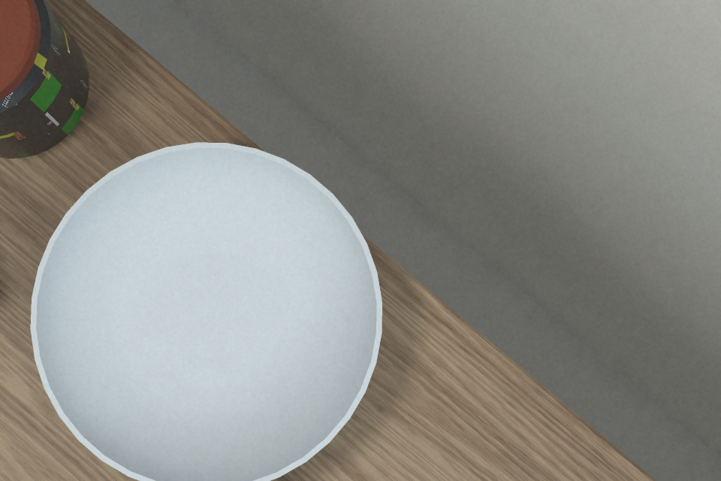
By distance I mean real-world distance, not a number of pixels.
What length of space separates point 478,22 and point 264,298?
0.23 m

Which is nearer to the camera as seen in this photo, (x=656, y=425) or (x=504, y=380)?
(x=504, y=380)

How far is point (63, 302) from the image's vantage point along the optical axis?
2.304ft

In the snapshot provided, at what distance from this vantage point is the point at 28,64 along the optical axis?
24.35 inches

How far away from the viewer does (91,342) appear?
71.2 cm

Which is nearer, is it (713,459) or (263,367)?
(263,367)

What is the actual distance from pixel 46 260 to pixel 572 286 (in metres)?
0.74

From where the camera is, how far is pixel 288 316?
0.73 m

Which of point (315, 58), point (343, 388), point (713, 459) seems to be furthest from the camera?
point (713, 459)

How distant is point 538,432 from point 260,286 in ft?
0.58

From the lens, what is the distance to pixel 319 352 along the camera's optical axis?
71.8 cm

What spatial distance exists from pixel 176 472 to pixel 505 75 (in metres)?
0.36

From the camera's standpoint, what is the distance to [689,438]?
1.56 metres

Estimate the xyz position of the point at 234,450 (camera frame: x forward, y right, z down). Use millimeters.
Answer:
(703, -69, 115)

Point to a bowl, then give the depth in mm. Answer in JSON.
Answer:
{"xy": [206, 316], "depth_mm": 726}

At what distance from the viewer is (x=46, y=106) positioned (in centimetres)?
66.8

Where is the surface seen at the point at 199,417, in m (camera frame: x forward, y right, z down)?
(0.717, -0.090, 0.099)

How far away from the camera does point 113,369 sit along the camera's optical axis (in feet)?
2.35
